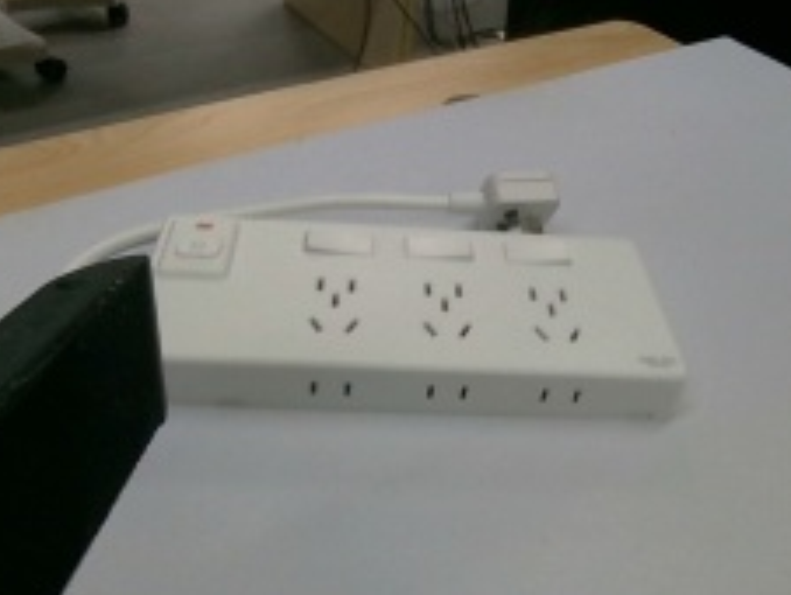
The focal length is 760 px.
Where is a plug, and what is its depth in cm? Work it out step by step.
Position in the image: (519, 194)
Edges: (484, 203), (558, 203)
Span in pixels = 558 − 484 = 74 px
Real span ≈ 3.6 cm
Distance from the camera = focal length × real span / span in pixels = 760 × 3.6 / 74 = 37.0 cm
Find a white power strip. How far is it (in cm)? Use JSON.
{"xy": [320, 316], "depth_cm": 29.4}
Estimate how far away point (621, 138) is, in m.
0.48
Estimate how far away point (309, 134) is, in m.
0.49
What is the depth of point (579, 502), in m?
0.27
